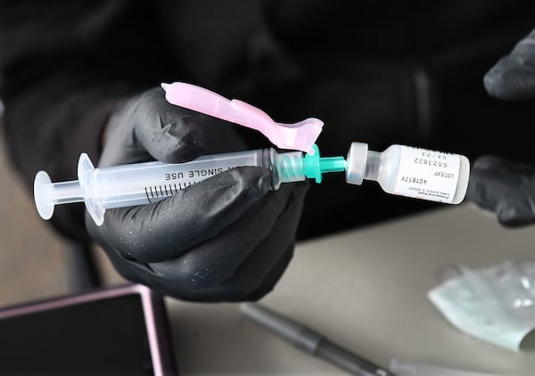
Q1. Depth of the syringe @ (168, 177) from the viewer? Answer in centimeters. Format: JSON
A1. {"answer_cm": 29.2}

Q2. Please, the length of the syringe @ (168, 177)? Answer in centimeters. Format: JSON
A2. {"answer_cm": 10.4}

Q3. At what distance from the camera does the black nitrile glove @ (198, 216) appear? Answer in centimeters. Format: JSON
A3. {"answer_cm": 27.6}

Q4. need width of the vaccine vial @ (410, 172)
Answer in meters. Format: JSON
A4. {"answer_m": 0.016}

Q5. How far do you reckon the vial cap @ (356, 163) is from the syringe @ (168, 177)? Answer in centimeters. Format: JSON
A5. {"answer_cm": 6.3}

